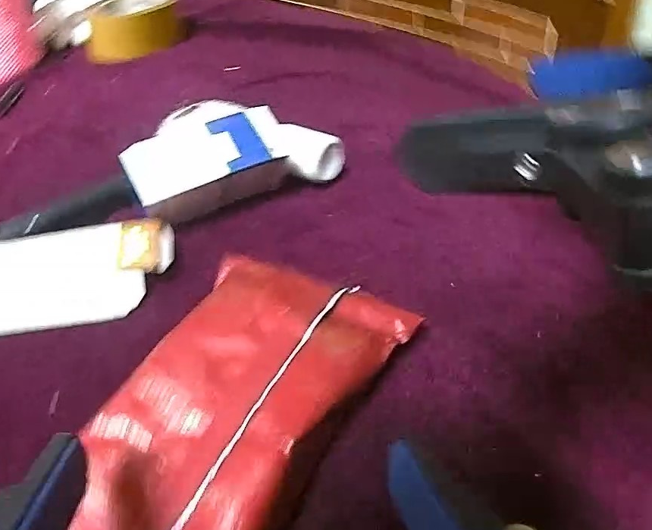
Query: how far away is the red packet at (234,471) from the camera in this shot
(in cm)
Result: 12.0cm
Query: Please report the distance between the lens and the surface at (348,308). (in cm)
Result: 17.4cm
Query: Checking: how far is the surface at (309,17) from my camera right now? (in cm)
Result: 48.9cm
